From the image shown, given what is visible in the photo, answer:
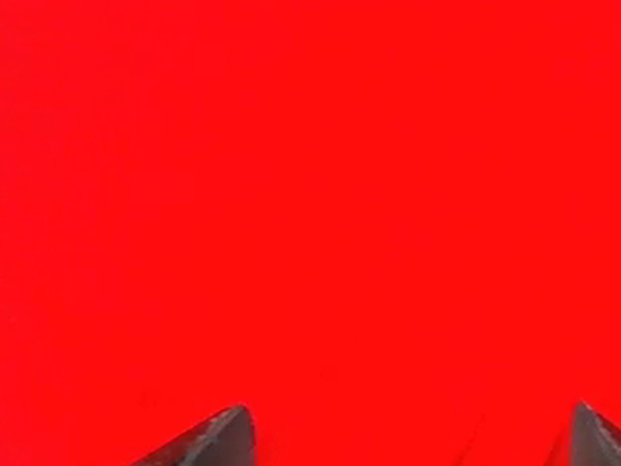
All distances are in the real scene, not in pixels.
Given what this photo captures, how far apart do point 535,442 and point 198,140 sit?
187 millimetres

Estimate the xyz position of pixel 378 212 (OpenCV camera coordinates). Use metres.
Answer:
(0.028, -0.008, 0.328)

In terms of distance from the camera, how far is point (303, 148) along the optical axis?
33.5cm

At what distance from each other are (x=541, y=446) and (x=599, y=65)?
0.157m

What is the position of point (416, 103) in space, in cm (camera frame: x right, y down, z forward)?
(4.3, -5.2, 32.7)

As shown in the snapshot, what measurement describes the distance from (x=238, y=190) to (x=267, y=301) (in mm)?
47

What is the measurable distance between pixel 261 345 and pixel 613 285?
14.8cm

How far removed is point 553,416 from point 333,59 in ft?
0.563

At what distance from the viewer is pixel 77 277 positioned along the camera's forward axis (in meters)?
0.351

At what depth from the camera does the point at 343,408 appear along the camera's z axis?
1.080ft

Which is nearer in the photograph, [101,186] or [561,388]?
[561,388]

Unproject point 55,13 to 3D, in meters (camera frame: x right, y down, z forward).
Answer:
(-0.102, -0.088, 0.357)

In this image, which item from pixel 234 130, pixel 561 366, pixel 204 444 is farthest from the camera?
pixel 234 130

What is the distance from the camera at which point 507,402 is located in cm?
31.6

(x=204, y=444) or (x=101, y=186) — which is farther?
(x=101, y=186)

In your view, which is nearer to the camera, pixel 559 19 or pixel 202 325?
pixel 559 19

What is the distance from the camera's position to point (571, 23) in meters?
0.314

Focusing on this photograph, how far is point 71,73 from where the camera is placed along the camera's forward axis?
0.354 m

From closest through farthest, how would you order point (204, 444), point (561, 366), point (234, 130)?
1. point (204, 444)
2. point (561, 366)
3. point (234, 130)

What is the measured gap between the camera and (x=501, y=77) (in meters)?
0.320

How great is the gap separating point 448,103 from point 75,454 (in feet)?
0.713

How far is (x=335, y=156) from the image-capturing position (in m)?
0.332

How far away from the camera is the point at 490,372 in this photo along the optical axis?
1.042 ft
